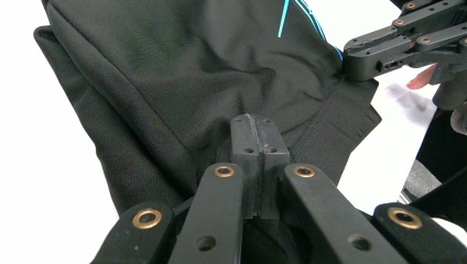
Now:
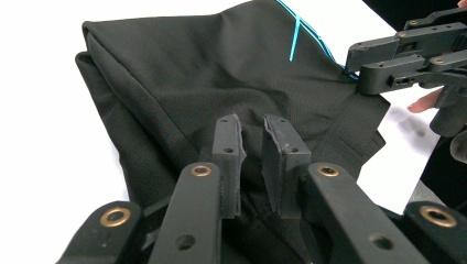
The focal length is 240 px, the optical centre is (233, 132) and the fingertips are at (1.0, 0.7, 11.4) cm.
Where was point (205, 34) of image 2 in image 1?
[188, 5]
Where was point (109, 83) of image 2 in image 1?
[78, 65]
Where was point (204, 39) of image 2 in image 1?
[187, 11]
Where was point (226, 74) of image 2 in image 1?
[212, 53]
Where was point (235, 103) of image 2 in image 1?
[223, 89]
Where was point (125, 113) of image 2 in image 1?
[98, 99]
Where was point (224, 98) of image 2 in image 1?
[210, 83]
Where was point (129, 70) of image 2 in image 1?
[100, 50]
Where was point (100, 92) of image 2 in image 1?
[68, 75]
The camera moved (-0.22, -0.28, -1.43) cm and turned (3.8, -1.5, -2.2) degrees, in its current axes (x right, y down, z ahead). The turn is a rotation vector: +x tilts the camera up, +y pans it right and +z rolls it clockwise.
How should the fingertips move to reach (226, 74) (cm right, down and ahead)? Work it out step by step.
Match in image 1: (212, 53)
Lens distortion: small
With the camera's turn undone = (212, 53) rotated by (-3.8, 1.5, 2.2) degrees = (221, 70)
Parallax in x = 221 - 226 = -5 px, too small to triangulate
Estimated depth ≈ 16.7 cm
Right of the camera = (x - centre x) × depth / focal length = (226 - 233) × 16.7 / 240 = -0.5 cm
Down from the camera = (y - centre y) × depth / focal length = (74 - 132) × 16.7 / 240 = -4.0 cm
From the fingertips = (right, down, depth) - fingertips = (-0.5, -4.0, 16.7) - (1.0, 0.7, 11.4) = (-1.5, -4.7, 5.3) cm
Is that point where the fingertips would close? no
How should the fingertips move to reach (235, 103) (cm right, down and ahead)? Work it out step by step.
Match in image 1: (223, 89)
Lens distortion: small
With the camera's turn undone = (223, 89) rotated by (-3.8, 1.5, 2.2) degrees = (231, 105)
Parallax in x = 231 - 235 = -4 px, too small to triangulate
Estimated depth ≈ 14.5 cm
Right of the camera = (x - centre x) × depth / focal length = (235 - 233) × 14.5 / 240 = 0.1 cm
Down from the camera = (y - centre y) × depth / focal length = (103 - 132) × 14.5 / 240 = -1.8 cm
From the fingertips = (right, down, depth) - fingertips = (0.1, -1.8, 14.5) - (1.0, 0.7, 11.4) = (-0.9, -2.5, 3.1) cm
Is that point where the fingertips would close? no
